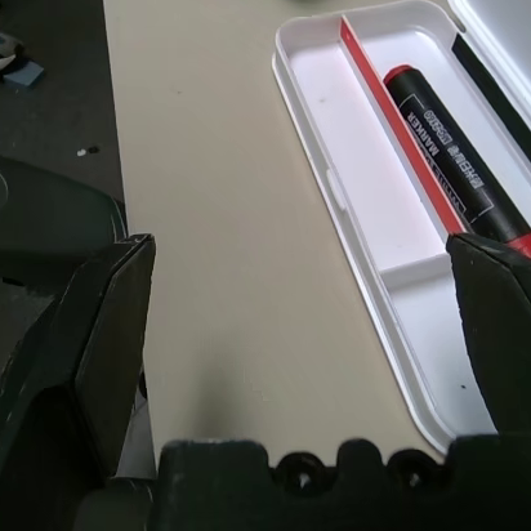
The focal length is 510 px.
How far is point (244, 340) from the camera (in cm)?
17.0
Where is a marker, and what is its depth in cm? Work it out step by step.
Location: (486, 209)
Edge pixels: (455, 209), (496, 180)
Span in the image = √((496 - 455)² + (209 - 180)²) = 50 px
Physical span ≈ 1.8 cm
Distance from the camera = focal length × physical span / span in the image = 510 × 1.8 / 50 = 18.4 cm
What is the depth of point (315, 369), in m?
0.165
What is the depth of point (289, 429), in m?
0.155
